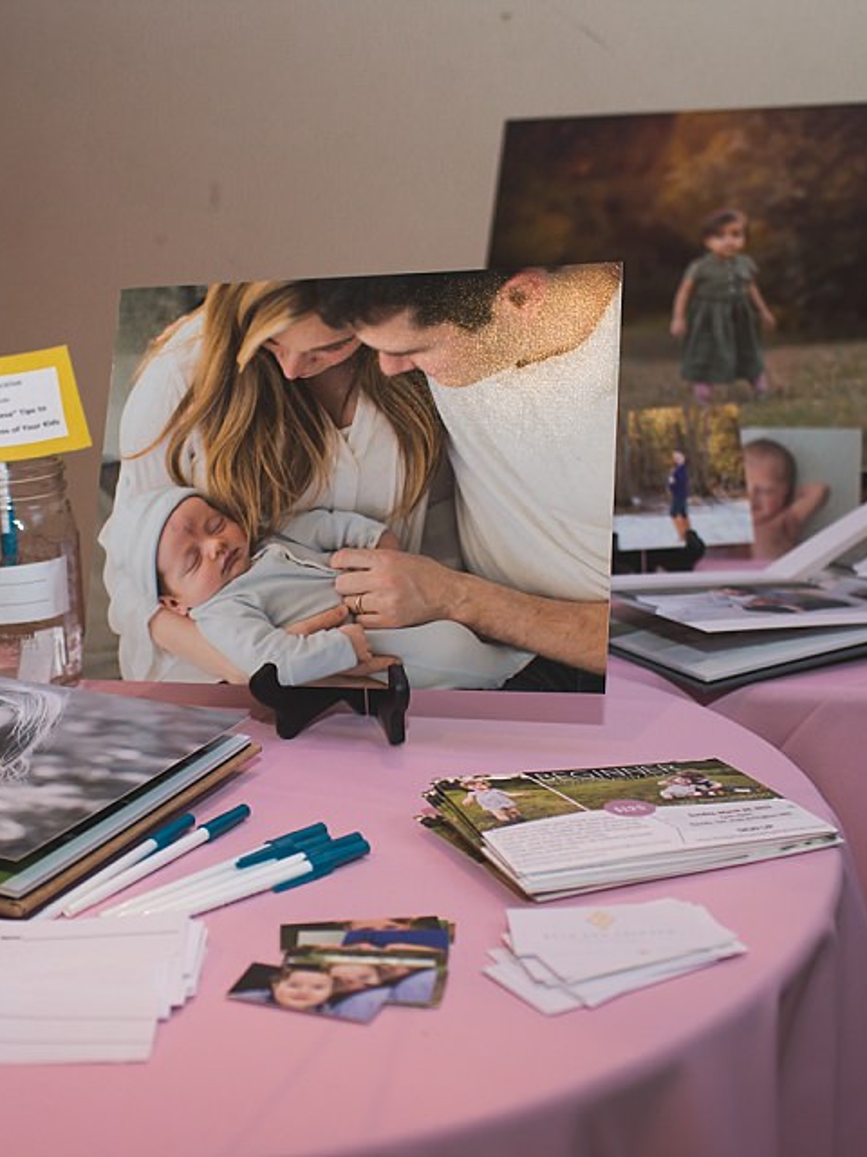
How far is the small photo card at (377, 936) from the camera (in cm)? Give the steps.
Endpoints: (279, 933), (454, 933)
True size ≈ 9.6 cm
Size in the image = 454 - 279 = 175 px
Focal length ≈ 1310 px
Depth = focal length * true size / size in the image = 1310 * 9.6 / 175 = 71.9 cm
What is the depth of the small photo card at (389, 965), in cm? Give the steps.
Endpoints: (283, 961), (448, 973)
True size ≈ 8.6 cm
Size in the image = sqrt((448 - 283)^2 + (973 - 961)^2) = 165 px
Depth = focal length * true size / size in the image = 1310 * 8.6 / 165 = 68.3 cm
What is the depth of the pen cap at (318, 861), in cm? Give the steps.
Endpoints: (272, 888), (370, 845)
True size ≈ 6.5 cm
Size in the image = sqrt((370 - 272)^2 + (888 - 845)^2) = 107 px
Depth = focal length * true size / size in the image = 1310 * 6.5 / 107 = 79.6 cm
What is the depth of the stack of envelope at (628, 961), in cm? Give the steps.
Endpoints: (483, 968), (745, 951)
True size ≈ 13.7 cm
Size in the image = sqrt((745 - 483)^2 + (968 - 951)^2) = 263 px
Depth = focal length * true size / size in the image = 1310 * 13.7 / 263 = 68.2 cm
